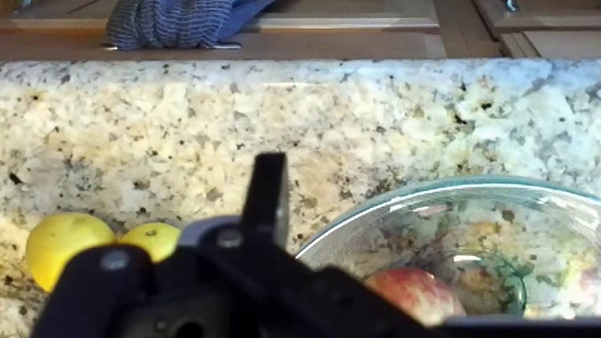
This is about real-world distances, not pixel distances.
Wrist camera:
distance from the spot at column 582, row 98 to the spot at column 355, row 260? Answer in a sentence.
I get 8 in.

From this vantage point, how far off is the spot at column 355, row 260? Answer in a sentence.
The spot at column 355, row 260 sits about 19 in away.

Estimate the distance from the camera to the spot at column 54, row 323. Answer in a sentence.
Its depth is about 4 in.

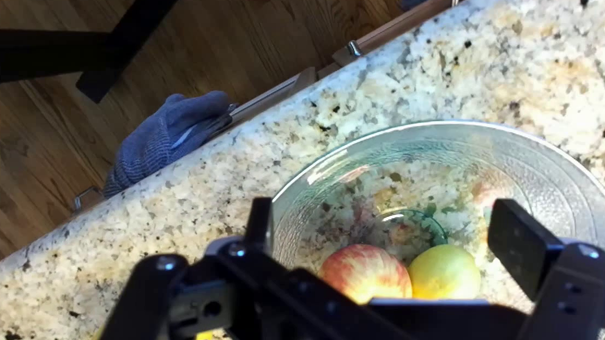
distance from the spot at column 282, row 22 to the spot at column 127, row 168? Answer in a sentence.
I get 34 in.

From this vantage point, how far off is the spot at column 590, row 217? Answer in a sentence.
The spot at column 590, row 217 sits about 11 in away.

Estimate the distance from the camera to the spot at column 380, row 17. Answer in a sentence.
Its depth is about 48 in.

